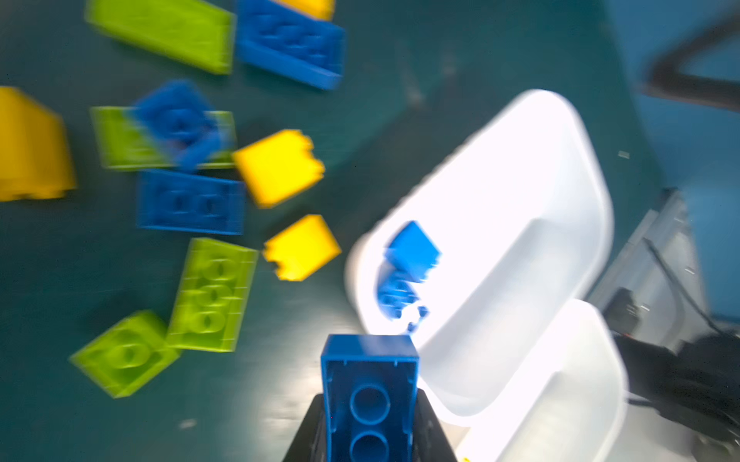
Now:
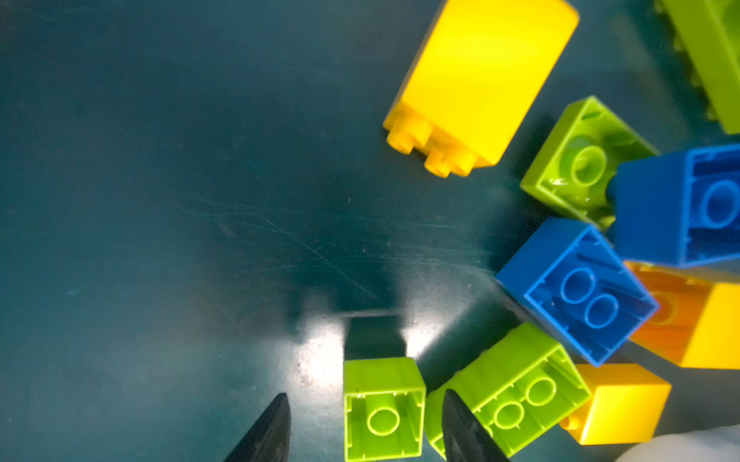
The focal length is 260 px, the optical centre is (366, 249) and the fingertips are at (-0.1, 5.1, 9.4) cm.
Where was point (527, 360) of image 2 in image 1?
[197, 258]
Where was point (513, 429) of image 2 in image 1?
[231, 301]
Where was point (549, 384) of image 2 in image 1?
[226, 262]
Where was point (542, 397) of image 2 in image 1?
[231, 271]
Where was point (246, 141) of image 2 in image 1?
out of view
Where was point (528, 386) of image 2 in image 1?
[214, 271]
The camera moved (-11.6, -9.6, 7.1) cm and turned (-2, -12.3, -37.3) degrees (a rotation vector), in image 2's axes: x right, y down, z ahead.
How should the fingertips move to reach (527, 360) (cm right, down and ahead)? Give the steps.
In image 1: (197, 258)
Lens distortion: small
With the camera's turn undone = (197, 258) rotated by (2, 12.3, 37.3) degrees = (292, 171)
Shift in x = 292 - 527 = -235 px
Pixels from centre = 292 - 366 = -74 px
Depth = (focal length * move right - pixels from centre * move ahead) / shift = (260 * (-11.6) - (-74) * 7.1) / (-235) = (-3016 - (-525.4)) / (-235) = -2490.6 / (-235) = 10.6 cm
Right of the camera ~ 6.6 cm
Down from the camera ~ 4.2 cm
From the fingertips = (right, down, depth) - fingertips = (6.6, 4.2, 10.6) - (-0.1, 5.1, 9.4) = (6.7, -0.9, 1.2) cm
Between the fingers? no
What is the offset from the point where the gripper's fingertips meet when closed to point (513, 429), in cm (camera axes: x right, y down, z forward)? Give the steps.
In image 1: (231, 301)
Lens distortion: small
With the camera's turn undone = (231, 301) rotated by (2, 12.3, 37.3) degrees = (292, 221)
Shift in x = 292 - 513 = -221 px
Pixels from centre = 292 - 366 = -74 px
Depth = (focal length * move right - pixels from centre * move ahead) / shift = (260 * (-11.6) - (-74) * 7.1) / (-221) = (-3016 - (-525.4)) / (-221) = -2490.6 / (-221) = 11.3 cm
Right of the camera ~ 6.5 cm
Down from the camera ~ 7.3 cm
From the fingertips = (right, down, depth) - fingertips = (6.5, 7.3, 11.3) - (-0.1, 5.1, 9.4) = (6.6, 2.2, 1.9) cm
Between the fingers? no
